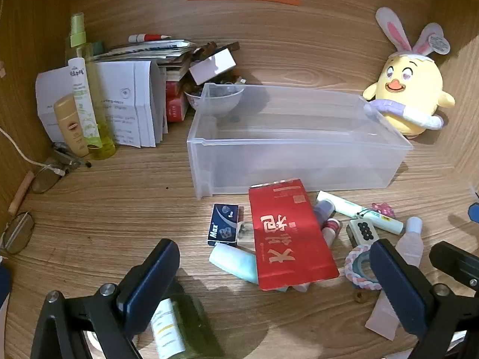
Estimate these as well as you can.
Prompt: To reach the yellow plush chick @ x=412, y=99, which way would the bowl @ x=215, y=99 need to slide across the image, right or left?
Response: right

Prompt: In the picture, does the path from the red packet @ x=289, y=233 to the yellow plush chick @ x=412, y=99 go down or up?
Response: up

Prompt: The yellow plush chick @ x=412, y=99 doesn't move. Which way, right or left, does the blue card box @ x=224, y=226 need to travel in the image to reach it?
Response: right

